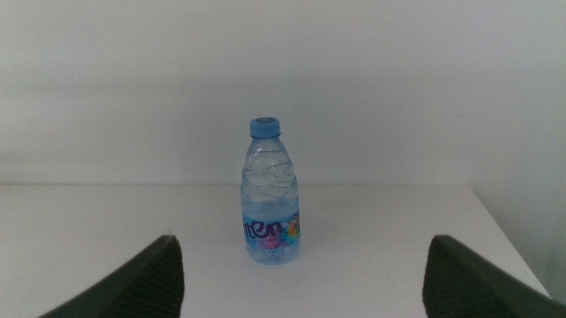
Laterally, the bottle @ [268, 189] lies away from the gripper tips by 22mm to the left.
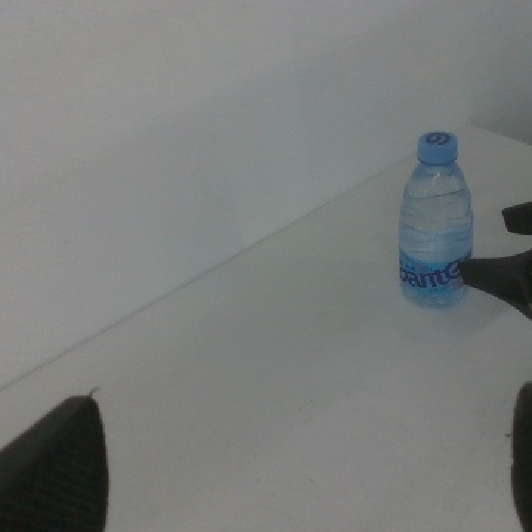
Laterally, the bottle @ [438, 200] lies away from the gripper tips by 119mm to the right.
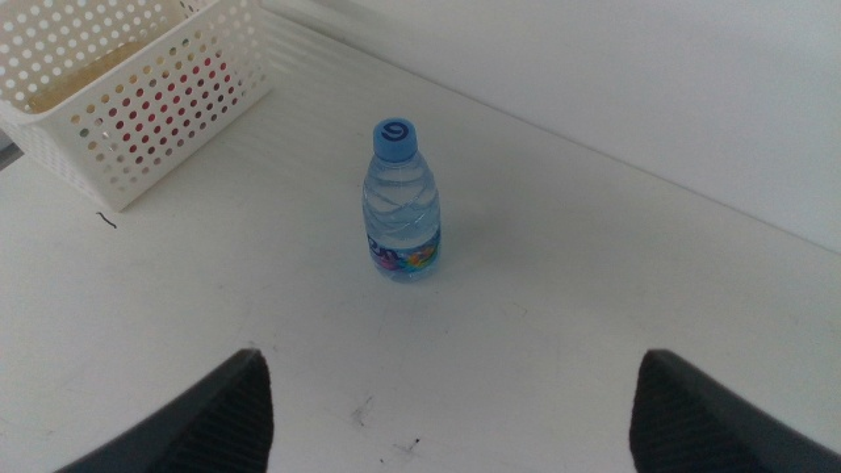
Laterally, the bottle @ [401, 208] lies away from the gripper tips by 21mm to the left.
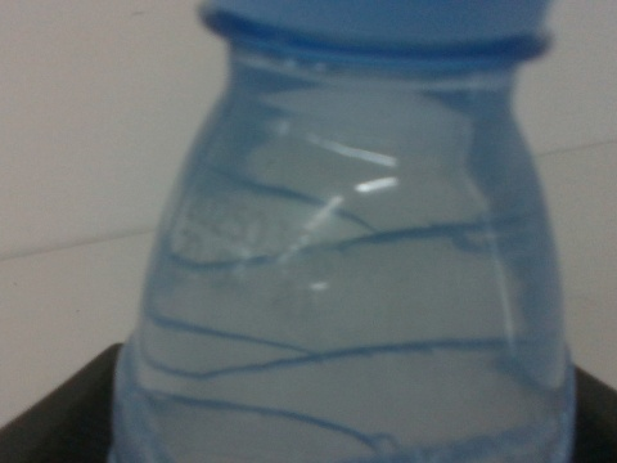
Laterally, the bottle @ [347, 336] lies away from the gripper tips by 16mm to the right.
